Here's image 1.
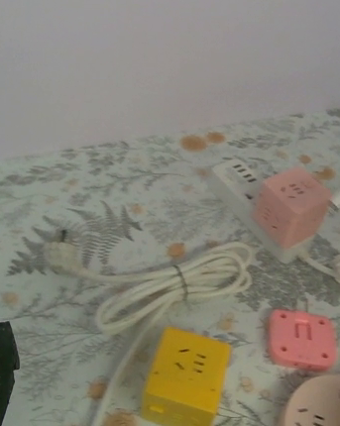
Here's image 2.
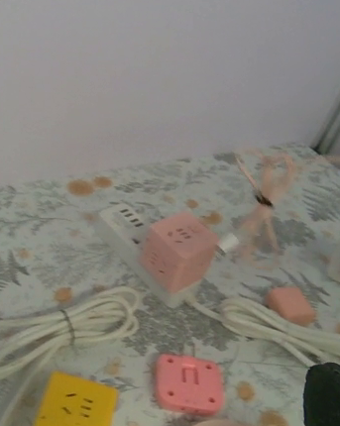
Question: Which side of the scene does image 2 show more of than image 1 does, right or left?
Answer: Right.

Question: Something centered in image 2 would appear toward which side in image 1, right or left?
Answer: Right.

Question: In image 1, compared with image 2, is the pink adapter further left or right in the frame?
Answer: Right.

